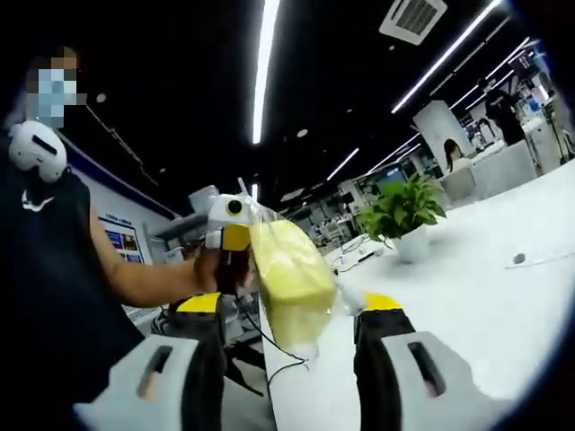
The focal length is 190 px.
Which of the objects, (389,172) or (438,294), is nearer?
(438,294)

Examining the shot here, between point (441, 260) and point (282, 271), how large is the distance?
0.644 meters

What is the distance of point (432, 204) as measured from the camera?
0.555m

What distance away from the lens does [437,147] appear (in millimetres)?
3455

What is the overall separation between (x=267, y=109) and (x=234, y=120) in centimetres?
52.5

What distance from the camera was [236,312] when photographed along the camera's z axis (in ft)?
7.987

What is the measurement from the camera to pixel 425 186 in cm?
57.1

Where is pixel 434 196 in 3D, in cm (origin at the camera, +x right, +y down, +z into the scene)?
(54.0, -6.3, 55.3)

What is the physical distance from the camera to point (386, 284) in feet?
1.892

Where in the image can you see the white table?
[449,305]

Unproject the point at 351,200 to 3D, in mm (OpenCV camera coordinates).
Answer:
(1856, -366, 5423)

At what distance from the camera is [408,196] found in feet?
1.876

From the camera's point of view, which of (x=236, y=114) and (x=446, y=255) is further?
(x=236, y=114)

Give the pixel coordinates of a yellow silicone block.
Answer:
(289, 278)

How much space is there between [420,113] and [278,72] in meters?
3.847

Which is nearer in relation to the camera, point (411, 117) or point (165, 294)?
point (165, 294)

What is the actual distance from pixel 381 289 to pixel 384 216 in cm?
25.9

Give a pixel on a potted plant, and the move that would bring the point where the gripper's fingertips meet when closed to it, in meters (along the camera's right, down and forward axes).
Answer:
[404, 215], offset (0.360, -0.046, 0.402)

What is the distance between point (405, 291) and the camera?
0.458m

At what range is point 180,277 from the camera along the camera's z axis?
290mm
